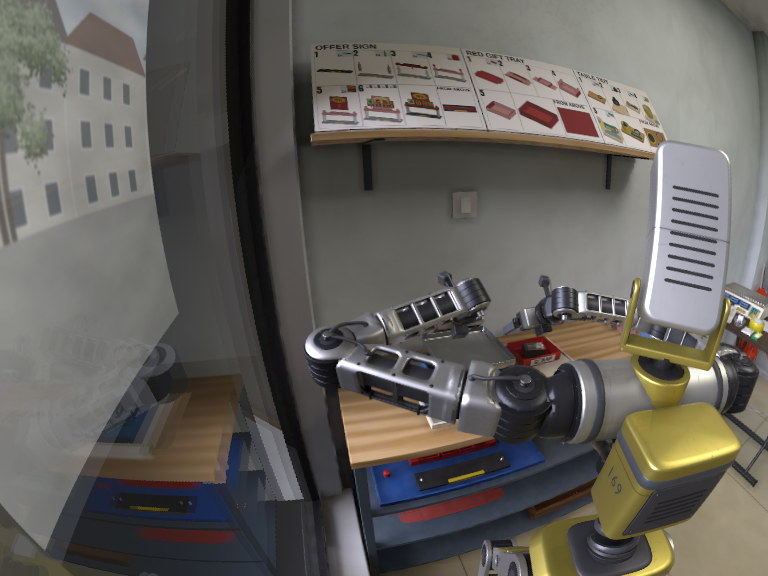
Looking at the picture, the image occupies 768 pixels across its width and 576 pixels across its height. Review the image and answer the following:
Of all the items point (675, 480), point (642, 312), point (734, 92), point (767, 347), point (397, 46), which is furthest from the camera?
point (734, 92)

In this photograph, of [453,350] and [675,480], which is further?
[453,350]

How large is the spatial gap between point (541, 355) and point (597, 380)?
29.77 inches

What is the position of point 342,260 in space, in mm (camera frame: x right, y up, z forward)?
(-126, 83, 1065)

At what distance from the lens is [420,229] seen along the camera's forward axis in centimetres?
108.1

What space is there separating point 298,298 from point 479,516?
984mm

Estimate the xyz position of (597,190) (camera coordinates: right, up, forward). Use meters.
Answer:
(0.827, 0.378, 1.166)

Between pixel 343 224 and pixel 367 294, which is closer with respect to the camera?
pixel 343 224

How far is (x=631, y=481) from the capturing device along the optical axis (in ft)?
1.034

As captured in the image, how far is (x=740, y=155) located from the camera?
1.310m

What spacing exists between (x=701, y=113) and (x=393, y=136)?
176.5 centimetres

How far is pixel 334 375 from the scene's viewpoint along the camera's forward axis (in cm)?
53.2

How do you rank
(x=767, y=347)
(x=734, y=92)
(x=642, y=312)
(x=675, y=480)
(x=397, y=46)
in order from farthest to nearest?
(x=734, y=92) → (x=767, y=347) → (x=397, y=46) → (x=642, y=312) → (x=675, y=480)

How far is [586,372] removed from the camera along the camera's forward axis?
418 millimetres

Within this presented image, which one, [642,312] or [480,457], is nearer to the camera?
[642,312]

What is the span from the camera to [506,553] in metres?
0.558

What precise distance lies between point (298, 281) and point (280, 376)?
0.266 m

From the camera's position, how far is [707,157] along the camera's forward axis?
0.310 metres

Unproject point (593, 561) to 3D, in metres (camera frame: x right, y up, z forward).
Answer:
(0.354, -0.463, 0.397)

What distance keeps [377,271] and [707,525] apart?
78.45 inches

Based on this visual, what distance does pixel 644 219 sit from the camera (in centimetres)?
126.9

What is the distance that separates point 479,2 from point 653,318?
106.7 cm

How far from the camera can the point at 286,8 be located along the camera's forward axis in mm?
635
